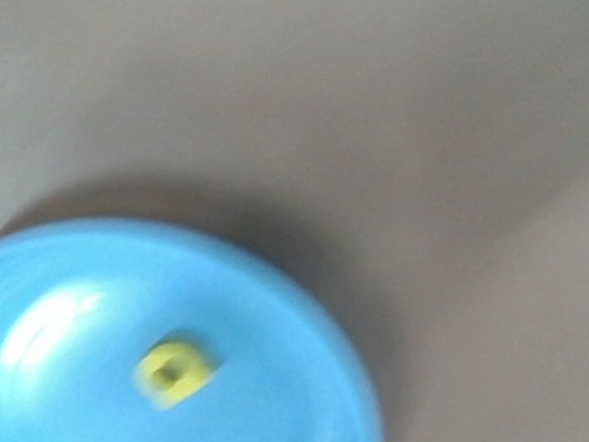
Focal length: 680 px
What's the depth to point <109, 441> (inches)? Approximately 11.5 inches.
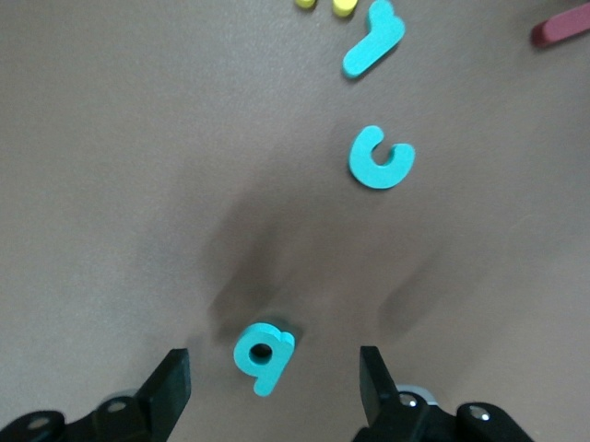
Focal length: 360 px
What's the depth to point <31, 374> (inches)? Approximately 6.7 inches.
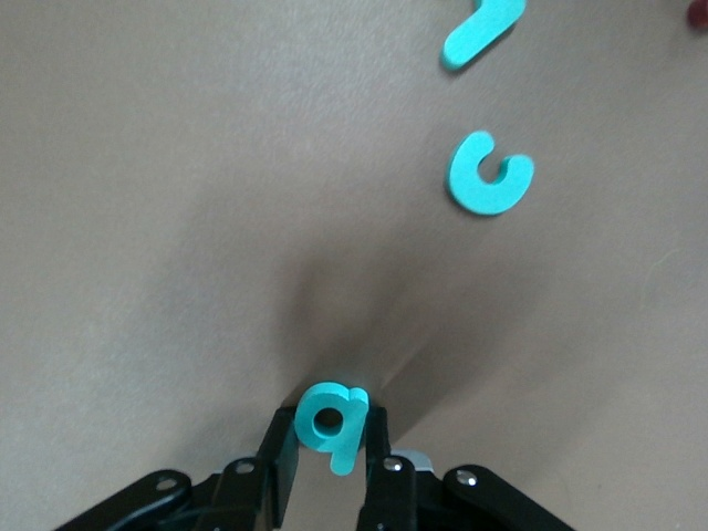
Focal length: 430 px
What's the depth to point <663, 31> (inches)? Approximately 4.9 inches.
